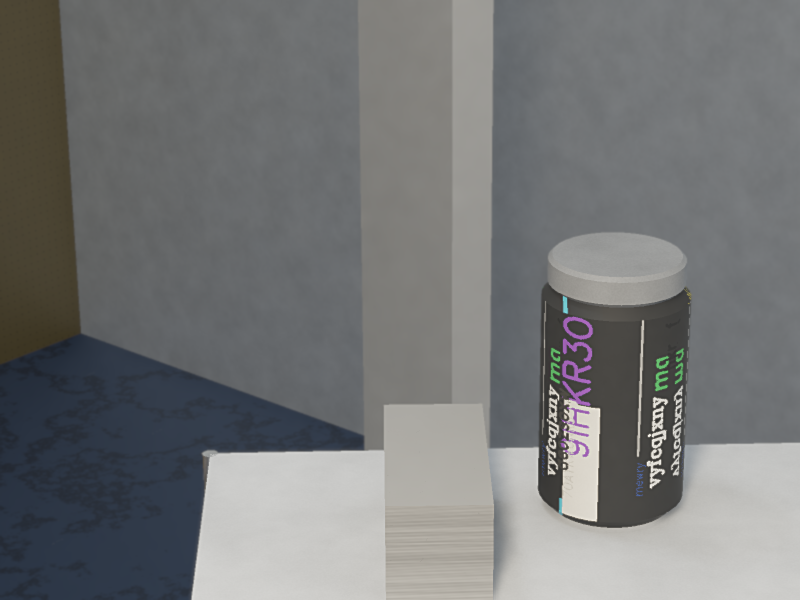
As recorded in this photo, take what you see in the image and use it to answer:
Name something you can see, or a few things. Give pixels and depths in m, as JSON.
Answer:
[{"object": "block", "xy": [437, 503], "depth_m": 0.948}]

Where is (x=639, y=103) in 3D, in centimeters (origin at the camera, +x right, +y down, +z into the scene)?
(41.9, -34.4, 376.4)

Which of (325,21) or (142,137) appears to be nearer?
(325,21)

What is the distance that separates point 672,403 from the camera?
39.96 inches

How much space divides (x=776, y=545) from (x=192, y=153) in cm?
363.5

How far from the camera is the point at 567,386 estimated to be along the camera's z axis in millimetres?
1010

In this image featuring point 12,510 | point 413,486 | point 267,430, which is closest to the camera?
point 413,486

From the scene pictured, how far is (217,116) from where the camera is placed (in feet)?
14.723

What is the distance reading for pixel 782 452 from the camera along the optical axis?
1110mm

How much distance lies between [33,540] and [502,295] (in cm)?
100.0

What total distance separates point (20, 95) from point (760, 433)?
6.073 feet

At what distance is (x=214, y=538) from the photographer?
1.026 metres

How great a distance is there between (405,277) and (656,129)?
4.799 feet

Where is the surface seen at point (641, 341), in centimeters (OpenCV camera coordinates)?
(11.2, 1.9, 99.3)

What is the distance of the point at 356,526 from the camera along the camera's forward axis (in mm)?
1037

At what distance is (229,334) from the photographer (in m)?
4.659

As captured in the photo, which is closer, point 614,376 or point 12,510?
point 614,376

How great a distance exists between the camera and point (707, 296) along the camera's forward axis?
378.6 cm
